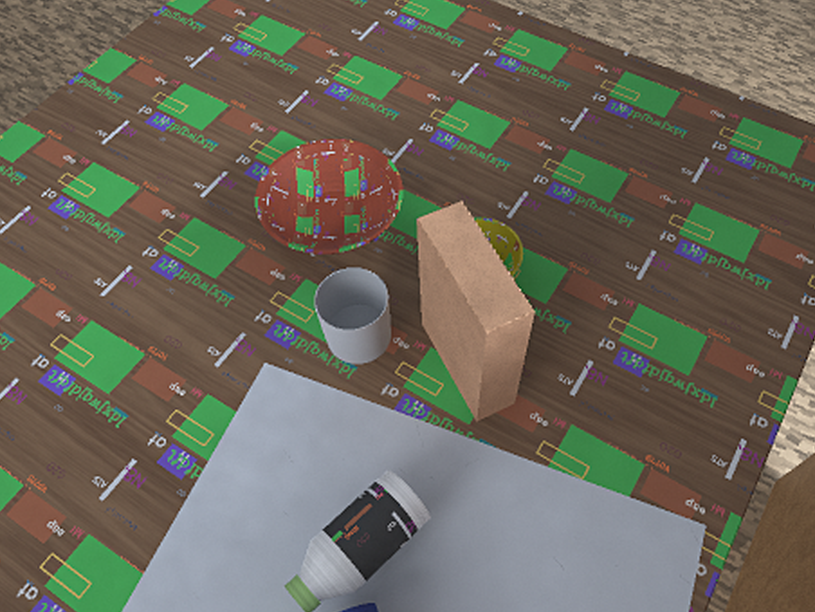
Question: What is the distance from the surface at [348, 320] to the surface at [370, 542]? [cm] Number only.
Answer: 24

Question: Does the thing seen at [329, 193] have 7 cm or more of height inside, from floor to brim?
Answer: No.

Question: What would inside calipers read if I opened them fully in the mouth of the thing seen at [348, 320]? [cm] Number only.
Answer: 7

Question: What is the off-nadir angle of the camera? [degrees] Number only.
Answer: 31

